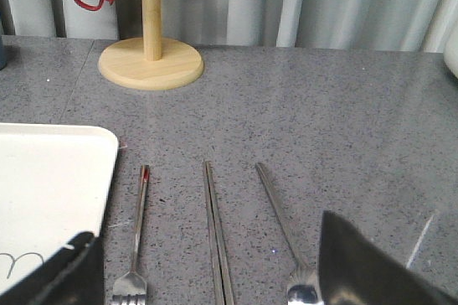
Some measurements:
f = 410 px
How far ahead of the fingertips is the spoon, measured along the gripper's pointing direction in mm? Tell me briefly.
About 202 mm.
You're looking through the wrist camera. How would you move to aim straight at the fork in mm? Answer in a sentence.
You'd go 60 mm left and 131 mm down.
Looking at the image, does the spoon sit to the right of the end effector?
Yes
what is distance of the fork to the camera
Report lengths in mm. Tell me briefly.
Estimated at 326 mm.
